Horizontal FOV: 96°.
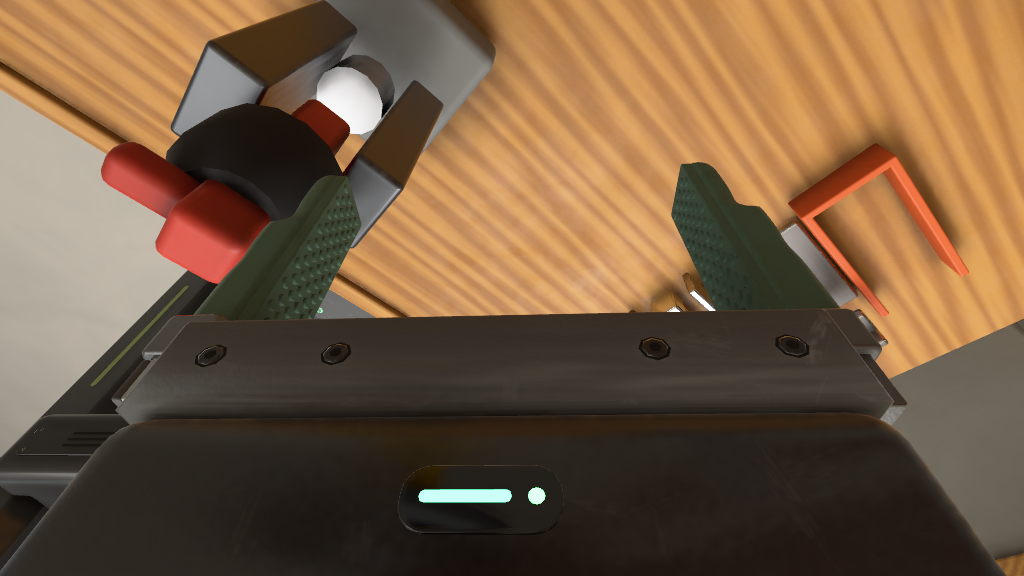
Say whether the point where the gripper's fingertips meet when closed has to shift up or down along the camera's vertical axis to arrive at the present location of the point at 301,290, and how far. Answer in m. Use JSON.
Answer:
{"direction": "down", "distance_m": 0.033}

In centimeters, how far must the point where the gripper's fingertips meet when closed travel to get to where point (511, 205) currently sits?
31.4

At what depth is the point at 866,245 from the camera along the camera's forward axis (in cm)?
48.4

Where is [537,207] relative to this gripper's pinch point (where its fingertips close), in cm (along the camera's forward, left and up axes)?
(31.0, -2.6, 5.0)

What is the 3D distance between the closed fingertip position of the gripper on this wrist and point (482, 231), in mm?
332

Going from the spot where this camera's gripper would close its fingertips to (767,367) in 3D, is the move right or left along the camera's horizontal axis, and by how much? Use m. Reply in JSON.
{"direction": "right", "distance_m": 0.037}

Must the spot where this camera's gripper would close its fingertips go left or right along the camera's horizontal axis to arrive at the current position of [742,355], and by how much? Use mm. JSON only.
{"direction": "right", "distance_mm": 35}

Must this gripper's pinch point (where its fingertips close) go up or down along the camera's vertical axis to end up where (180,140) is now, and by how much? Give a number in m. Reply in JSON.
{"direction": "up", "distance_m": 0.020}

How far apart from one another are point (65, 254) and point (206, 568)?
1.983 meters

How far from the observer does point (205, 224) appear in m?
0.148

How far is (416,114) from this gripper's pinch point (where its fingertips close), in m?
0.147

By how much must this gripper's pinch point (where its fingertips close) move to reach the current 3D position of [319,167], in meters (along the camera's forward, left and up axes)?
(0.020, 0.075, 0.015)

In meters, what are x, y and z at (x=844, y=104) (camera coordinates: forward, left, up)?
(0.399, -0.286, 0.158)

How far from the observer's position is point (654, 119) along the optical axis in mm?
412

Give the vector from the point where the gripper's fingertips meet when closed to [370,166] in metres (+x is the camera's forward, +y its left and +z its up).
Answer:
(0.051, 0.065, 0.024)

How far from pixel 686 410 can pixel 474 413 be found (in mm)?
30

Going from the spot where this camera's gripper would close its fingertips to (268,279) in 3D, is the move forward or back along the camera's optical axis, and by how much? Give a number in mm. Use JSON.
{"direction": "back", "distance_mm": 48}

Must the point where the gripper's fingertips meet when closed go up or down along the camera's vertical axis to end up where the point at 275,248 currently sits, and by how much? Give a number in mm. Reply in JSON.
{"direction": "down", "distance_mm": 22}

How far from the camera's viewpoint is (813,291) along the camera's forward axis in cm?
9.9

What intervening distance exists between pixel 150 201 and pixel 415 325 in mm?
133
